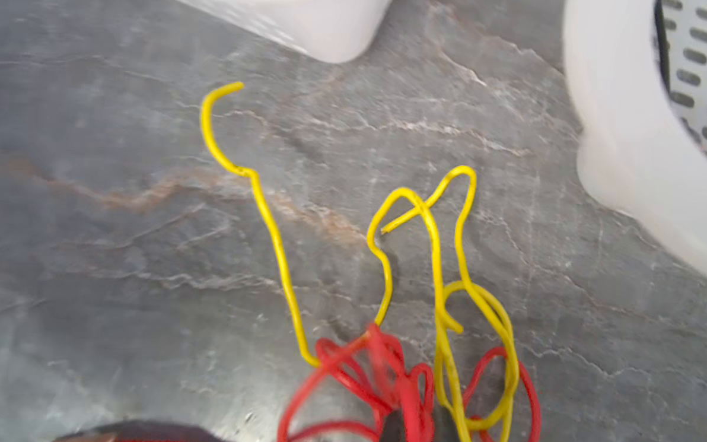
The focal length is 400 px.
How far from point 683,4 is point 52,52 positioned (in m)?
0.275

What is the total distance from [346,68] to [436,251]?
0.274 feet

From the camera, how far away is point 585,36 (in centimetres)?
5.6

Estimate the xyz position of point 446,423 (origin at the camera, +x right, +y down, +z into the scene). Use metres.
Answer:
(0.020, 0.040, 0.083)

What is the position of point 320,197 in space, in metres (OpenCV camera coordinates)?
(-0.012, -0.009, 0.168)

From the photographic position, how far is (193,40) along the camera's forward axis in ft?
0.614

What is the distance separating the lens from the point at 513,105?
159 millimetres

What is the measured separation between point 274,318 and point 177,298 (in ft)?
0.131

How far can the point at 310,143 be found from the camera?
17.2 centimetres

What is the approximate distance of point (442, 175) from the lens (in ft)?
0.527

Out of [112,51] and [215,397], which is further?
[112,51]

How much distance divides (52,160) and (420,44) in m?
0.164

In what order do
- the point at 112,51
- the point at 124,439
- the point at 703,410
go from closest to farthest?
the point at 703,410 < the point at 124,439 < the point at 112,51

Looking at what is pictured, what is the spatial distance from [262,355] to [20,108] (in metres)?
0.147

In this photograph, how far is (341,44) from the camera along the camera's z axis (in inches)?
5.69

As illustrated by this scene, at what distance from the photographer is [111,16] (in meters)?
0.195

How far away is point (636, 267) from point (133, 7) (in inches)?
9.49

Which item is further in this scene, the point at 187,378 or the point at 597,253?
the point at 187,378

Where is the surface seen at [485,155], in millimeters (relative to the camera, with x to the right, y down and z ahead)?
(56, -26, 159)

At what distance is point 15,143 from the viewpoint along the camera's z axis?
19.4cm

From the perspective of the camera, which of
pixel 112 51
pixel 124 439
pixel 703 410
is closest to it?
pixel 703 410

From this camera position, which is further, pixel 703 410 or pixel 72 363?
pixel 72 363

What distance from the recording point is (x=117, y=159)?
18.5cm
